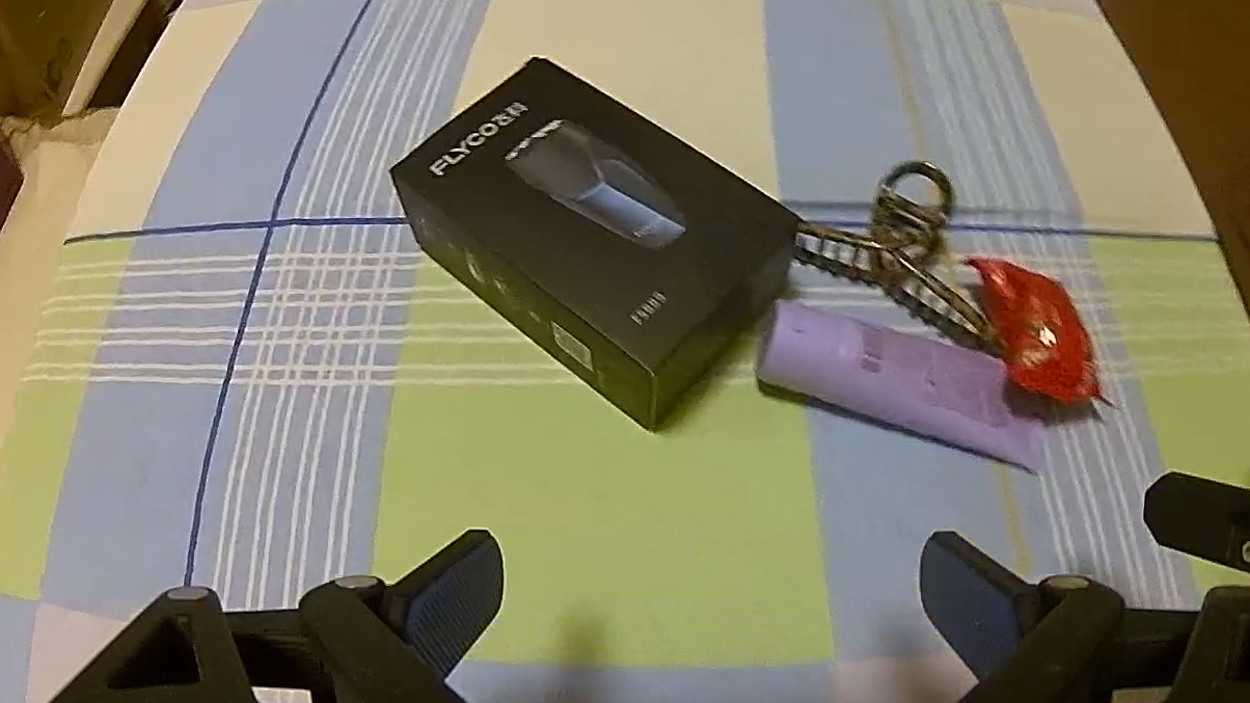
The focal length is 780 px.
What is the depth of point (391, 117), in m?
0.318
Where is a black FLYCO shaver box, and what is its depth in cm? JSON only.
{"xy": [603, 235], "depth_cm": 24.5}
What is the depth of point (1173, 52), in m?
0.353
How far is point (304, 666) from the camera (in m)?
0.083
